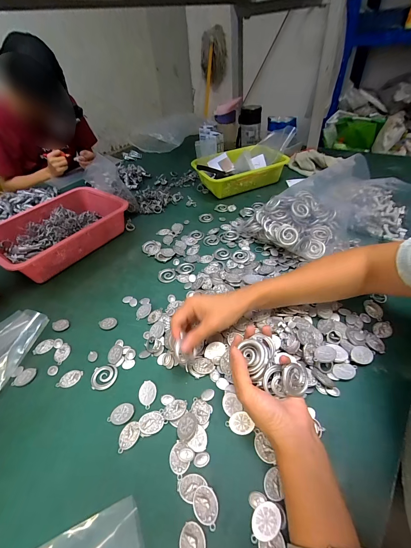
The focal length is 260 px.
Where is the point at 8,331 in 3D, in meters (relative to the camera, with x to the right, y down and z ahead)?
(-0.353, 0.103, 0.463)

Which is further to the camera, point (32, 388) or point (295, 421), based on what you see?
point (32, 388)

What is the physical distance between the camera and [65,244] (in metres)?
0.568

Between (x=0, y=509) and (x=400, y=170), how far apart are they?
113.7cm

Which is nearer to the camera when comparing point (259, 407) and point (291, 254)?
point (259, 407)

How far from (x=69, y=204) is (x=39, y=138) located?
592mm

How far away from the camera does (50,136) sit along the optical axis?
108.6 cm

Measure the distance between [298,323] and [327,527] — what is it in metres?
0.239

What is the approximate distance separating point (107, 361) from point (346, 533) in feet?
1.131

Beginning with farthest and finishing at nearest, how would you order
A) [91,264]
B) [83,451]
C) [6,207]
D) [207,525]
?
[6,207] → [91,264] → [83,451] → [207,525]

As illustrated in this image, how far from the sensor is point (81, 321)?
48.1 centimetres

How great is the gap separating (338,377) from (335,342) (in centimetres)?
5.3

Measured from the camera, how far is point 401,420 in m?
0.324

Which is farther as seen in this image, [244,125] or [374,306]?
[244,125]

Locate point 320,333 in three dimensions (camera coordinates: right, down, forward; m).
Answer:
(0.180, 0.094, 0.406)

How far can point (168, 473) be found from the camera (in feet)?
0.978

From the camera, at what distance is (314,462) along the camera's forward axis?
0.818 feet

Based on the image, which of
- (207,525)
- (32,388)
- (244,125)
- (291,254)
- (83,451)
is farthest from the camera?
(244,125)

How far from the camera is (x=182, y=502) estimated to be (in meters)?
0.278

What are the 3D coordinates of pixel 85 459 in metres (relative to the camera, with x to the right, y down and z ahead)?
(-0.146, 0.227, 0.315)

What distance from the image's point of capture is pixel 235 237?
2.034 ft

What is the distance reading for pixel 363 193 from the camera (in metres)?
0.606

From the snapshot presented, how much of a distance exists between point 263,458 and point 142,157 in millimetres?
1150
